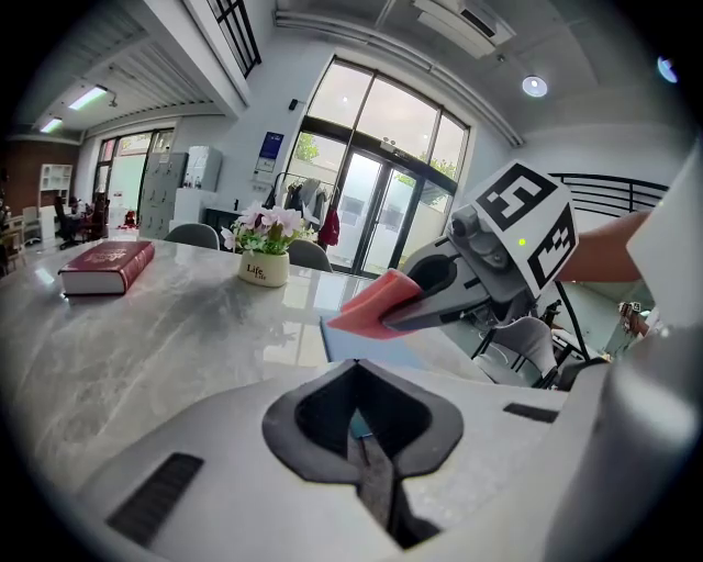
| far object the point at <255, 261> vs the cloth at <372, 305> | The point at <255, 261>. |
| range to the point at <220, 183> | 2.14 m. |
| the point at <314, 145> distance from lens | 2.57 m. |
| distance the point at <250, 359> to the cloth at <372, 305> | 0.17 m. |
